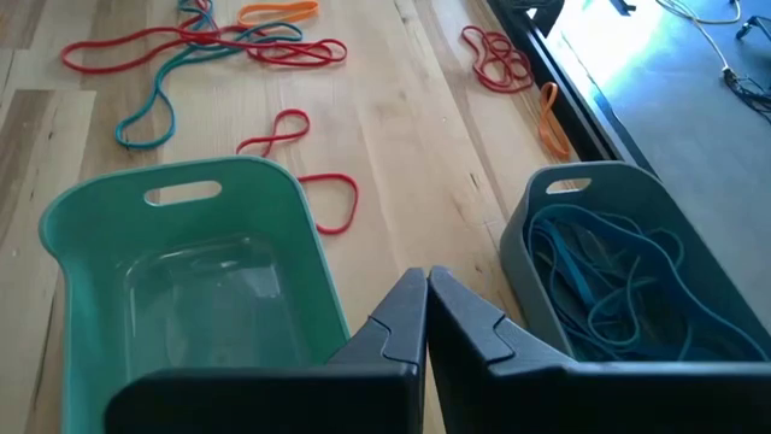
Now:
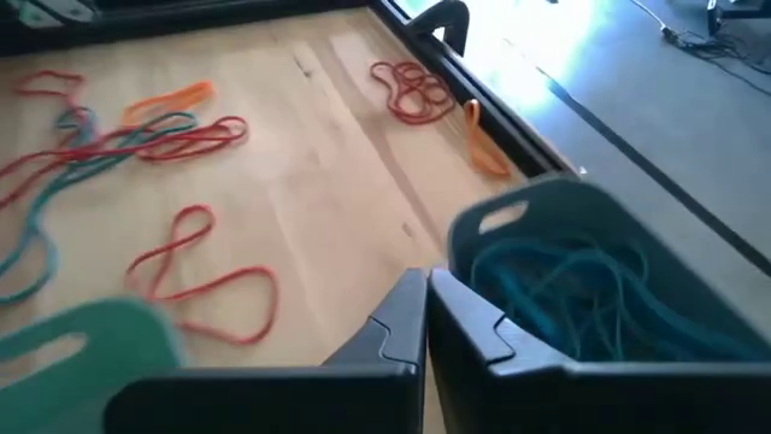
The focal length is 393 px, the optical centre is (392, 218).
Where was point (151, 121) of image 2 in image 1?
[262, 25]
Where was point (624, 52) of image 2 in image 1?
[679, 83]
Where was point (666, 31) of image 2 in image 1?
[727, 73]
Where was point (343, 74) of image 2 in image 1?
[437, 28]
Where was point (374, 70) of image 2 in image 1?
[465, 32]
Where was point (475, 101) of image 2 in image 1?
[554, 84]
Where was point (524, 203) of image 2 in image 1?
[588, 179]
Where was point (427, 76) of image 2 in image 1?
[512, 51]
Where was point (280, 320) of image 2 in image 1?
[358, 222]
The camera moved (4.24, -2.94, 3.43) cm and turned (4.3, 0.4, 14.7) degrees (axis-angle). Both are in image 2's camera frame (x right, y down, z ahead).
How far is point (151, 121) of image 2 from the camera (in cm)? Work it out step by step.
In image 1: (262, 25)
Lens distortion: small
With the camera's turn undone = (262, 25) rotated by (-4.3, -0.4, -14.7) degrees = (223, 98)
Parallax in x = 223 - 151 = 72 px
Pixels from centre = 223 - 392 = -169 px
Depth = (focal length * move right - pixels from centre * move ahead) / parallax = (393 * 4.24 - (-169) * 3.43) / 72 = (1666.32 - (-579.67)) / 72 = 2245.99 / 72 = 31.2 cm
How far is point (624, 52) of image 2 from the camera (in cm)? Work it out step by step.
In image 1: (679, 83)
Lens distortion: small
With the camera's turn undone = (679, 83) rotated by (-4.3, -0.4, -14.7) degrees = (628, 50)
Parallax in x = 628 - 624 = 4 px, too small to triangulate
Depth ~ 224.7 cm
